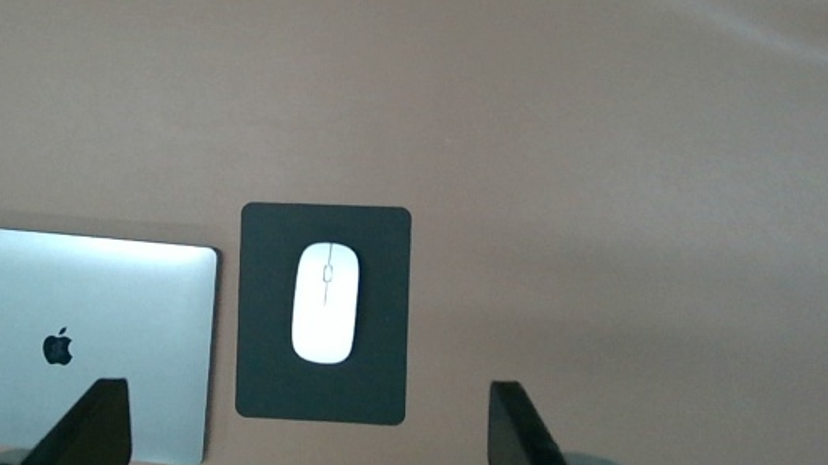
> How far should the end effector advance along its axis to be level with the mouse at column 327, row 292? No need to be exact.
~40 cm
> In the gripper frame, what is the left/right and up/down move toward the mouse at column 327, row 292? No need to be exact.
1 cm to the left, then 8 cm down
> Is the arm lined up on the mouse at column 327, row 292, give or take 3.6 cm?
No
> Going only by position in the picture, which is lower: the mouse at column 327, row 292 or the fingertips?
The fingertips
